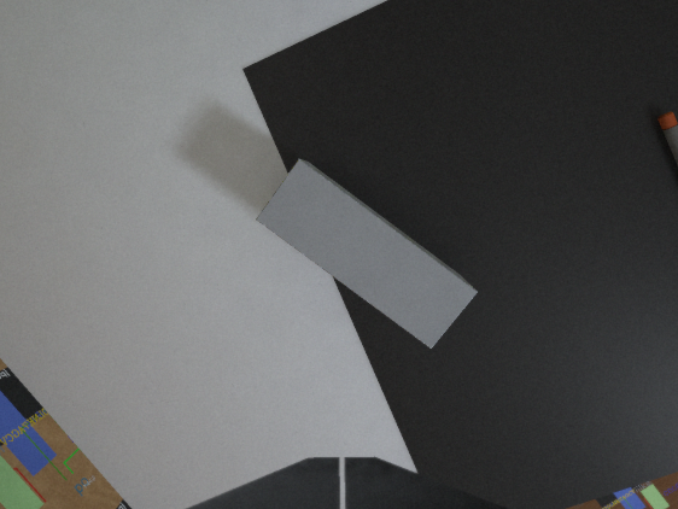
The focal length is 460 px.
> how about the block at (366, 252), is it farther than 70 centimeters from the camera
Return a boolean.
False
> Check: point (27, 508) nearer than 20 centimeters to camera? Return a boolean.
False
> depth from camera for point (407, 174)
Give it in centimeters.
~36.6 centimeters.
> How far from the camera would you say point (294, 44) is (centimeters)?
~35.5 centimeters.
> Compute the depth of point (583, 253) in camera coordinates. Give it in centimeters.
~37.0 centimeters.
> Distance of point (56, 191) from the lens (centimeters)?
~38.2 centimeters.
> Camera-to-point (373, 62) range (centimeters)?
~35.4 centimeters.
